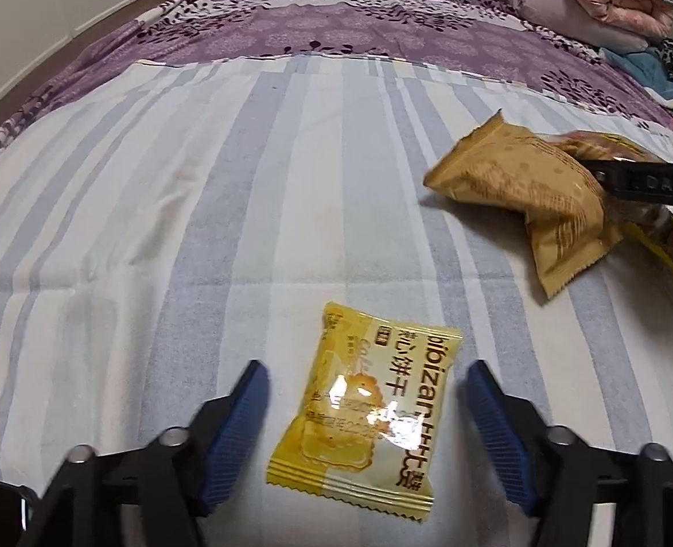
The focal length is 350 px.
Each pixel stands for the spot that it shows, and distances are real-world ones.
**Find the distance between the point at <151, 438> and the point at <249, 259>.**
8.9 cm

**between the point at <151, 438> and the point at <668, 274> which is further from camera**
the point at <668, 274>

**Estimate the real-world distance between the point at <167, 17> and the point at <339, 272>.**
97.6 cm

